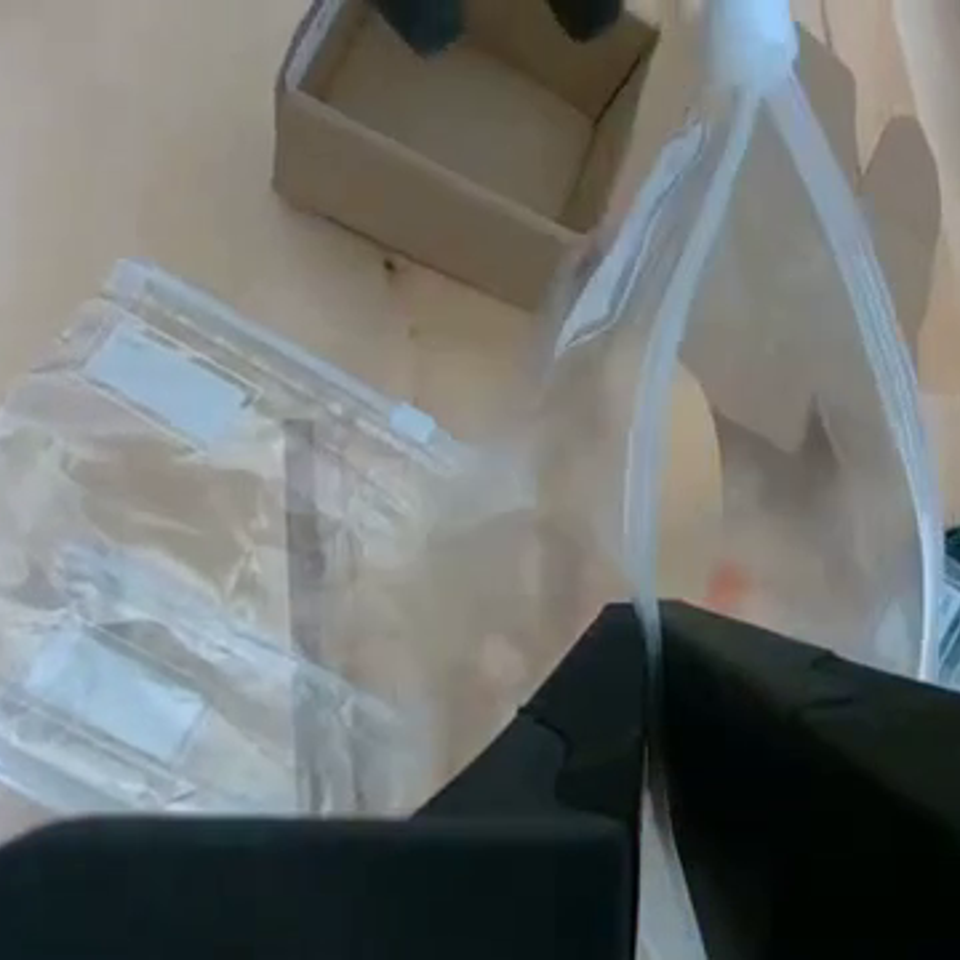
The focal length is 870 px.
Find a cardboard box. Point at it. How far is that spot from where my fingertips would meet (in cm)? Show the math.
Where the fingertips would meet: pixel (644, 632), depth ~ 10.9 cm
Cardboard box: pixel (510, 161), depth ~ 33.3 cm
Ahead = object depth - fingertip depth = 33.3 - 10.9 = 22.4 cm
Right of the fingertips ~ -3.0 cm
Down from the fingertips ~ -14.3 cm
Distance = sqrt(ahead**2 + right**2 + down**2) = sqrt(22.4**2 + (-3.0)**2 + (-14.3)**2) = 26.7 cm
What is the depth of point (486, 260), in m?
0.299
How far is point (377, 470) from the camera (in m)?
0.288
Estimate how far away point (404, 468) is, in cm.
29.1
